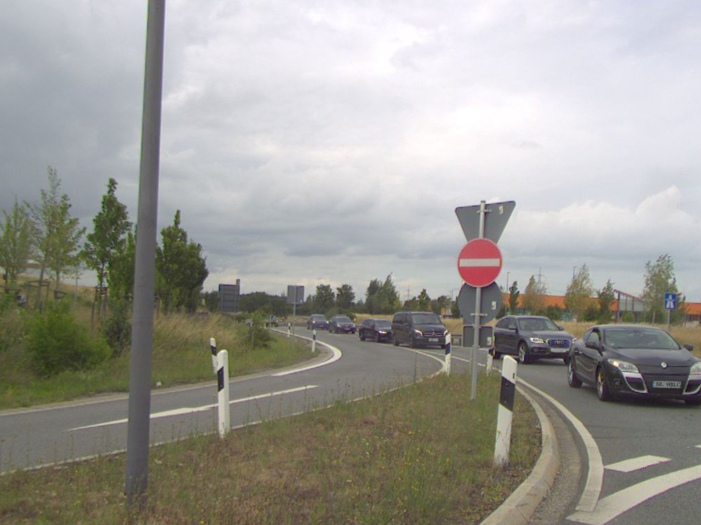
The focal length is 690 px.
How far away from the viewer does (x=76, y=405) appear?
1205 centimetres

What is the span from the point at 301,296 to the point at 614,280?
5025 centimetres

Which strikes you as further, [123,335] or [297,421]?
[123,335]

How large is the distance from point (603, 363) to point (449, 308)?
4255mm

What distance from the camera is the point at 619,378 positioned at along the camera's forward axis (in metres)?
12.4

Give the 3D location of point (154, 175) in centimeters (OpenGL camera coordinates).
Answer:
(-133, 56, -463)

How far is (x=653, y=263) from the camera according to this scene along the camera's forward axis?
180 ft

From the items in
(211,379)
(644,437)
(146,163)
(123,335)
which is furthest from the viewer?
(123,335)

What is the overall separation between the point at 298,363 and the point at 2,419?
45.3 feet

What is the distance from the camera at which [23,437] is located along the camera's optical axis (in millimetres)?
8457

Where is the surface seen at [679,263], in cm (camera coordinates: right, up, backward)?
(2528, -14, -5439)

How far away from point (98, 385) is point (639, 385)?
11114mm

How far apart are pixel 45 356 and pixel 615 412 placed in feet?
43.9

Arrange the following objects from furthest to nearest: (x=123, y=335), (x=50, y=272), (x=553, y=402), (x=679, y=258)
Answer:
(x=679, y=258)
(x=50, y=272)
(x=123, y=335)
(x=553, y=402)

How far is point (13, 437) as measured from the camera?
8.43 metres

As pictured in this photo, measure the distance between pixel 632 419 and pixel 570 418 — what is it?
1.00 metres

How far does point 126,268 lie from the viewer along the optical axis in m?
38.8

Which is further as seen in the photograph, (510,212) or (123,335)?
(123,335)

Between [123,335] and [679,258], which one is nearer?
[123,335]

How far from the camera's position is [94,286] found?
30.6m

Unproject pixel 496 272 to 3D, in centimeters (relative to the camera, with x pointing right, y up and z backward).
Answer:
(224, -16, -1072)

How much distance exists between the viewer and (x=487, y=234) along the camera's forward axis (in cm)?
1091

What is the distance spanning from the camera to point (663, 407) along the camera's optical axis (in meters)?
11.8
